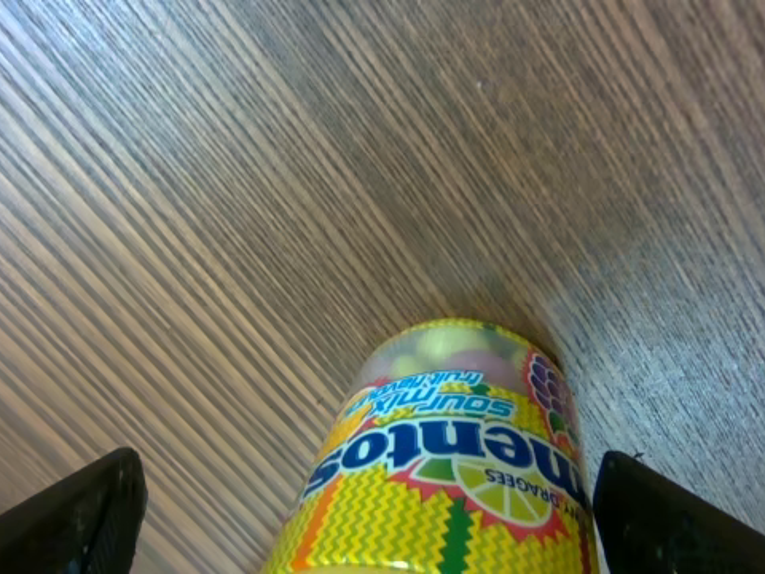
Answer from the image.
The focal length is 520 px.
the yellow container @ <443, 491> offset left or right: 1 cm to the right.
